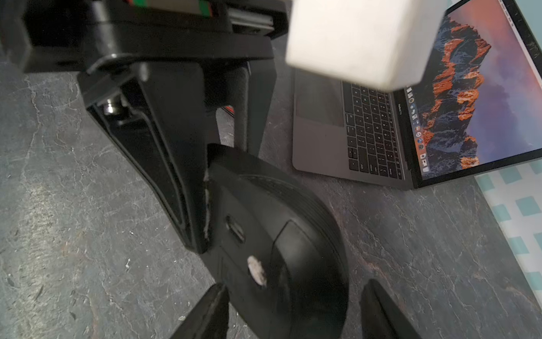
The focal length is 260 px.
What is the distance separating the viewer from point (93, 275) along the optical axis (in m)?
0.27

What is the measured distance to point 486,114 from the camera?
1.158 ft

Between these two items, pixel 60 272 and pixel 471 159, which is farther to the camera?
pixel 471 159

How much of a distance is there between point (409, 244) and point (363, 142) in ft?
0.55

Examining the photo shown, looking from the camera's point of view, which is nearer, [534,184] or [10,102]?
[10,102]

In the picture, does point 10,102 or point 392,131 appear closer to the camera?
point 10,102

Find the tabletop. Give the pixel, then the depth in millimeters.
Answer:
(51,212), 280 millimeters

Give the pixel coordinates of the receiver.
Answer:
(235,232)

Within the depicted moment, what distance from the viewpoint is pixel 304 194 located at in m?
0.09

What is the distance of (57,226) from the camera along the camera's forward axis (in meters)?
0.28

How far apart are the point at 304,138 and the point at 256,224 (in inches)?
12.51

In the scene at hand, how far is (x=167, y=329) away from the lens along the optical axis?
27.1 centimetres

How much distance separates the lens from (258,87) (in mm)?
122

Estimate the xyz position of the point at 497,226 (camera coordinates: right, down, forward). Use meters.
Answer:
(0.430, 0.101, 0.454)

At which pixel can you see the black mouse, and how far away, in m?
(291, 253), 0.081 m

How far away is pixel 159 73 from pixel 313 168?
1.018ft

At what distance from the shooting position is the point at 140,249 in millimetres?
288

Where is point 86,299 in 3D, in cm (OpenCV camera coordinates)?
(-17.0, 11.2, 26.3)

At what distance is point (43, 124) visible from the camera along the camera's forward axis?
305 mm

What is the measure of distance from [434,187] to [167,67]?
1.607 ft
